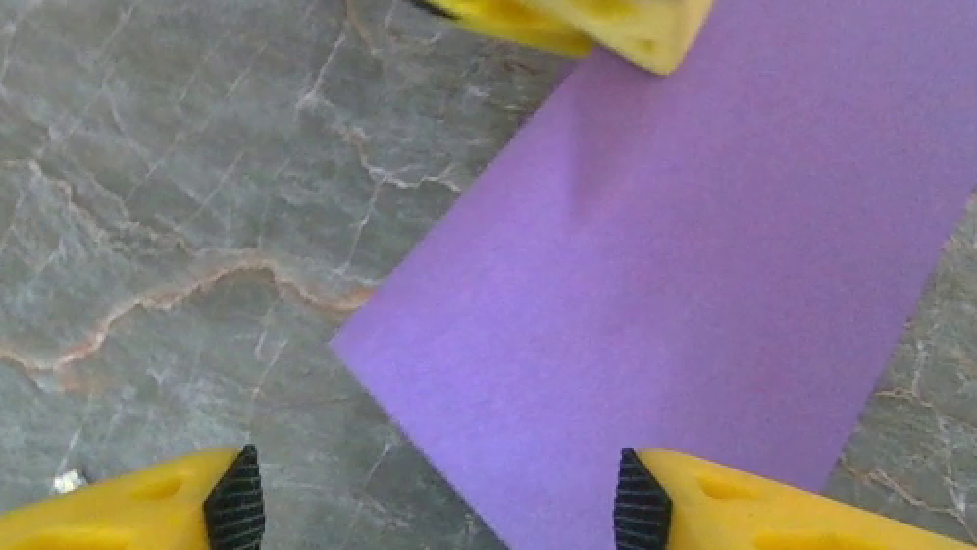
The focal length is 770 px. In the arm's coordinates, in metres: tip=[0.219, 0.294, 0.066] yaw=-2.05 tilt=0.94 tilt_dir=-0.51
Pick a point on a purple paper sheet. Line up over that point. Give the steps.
Purple paper sheet: at (691, 262)
Spot straight below the gripper: (426, 524)
Error right in the picture ≈ 0.045 m
Error up in the picture ≈ 0.041 m
Picture right, in the arm's axes = (cos(yaw), sin(yaw)) = (cos(-2.05), sin(-2.05)) = (-0.461, -0.887)
Picture up, in the arm's axes = (-sin(yaw), cos(yaw)) = (0.887, -0.461)
Move = error right × picture right + error up × picture up = 0.045 × (-0.461, -0.887) + 0.041 × (0.887, -0.461) = (0.016, -0.059) m
New position = tip + move = (0.219, 0.294) + (0.016, -0.059) = (0.235, 0.235) m
Distance to move = √(0.016² + (-0.059)²) = 0.061 m
Lined up before moving (within 0.02 m)? 0.061 ≥ 0.02, so no
